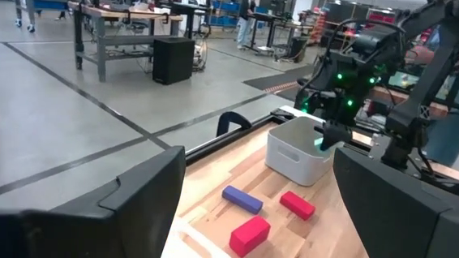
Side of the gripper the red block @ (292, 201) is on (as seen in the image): right
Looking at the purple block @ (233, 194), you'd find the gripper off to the right in this shot.
